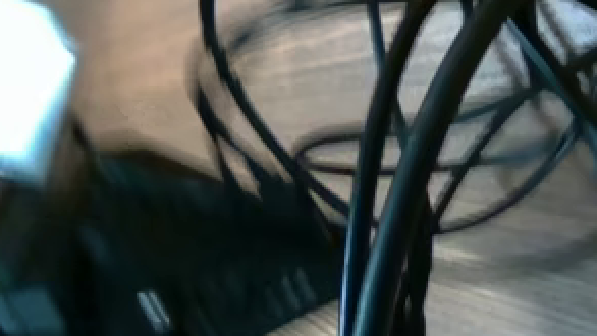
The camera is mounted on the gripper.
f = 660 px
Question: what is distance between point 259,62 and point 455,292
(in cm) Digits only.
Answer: 18.2

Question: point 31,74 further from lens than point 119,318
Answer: No

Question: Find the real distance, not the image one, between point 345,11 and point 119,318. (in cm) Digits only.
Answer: 17.7

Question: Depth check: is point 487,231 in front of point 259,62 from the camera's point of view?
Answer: Yes

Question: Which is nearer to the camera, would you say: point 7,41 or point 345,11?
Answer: point 7,41

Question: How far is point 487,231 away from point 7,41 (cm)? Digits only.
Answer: 16.7

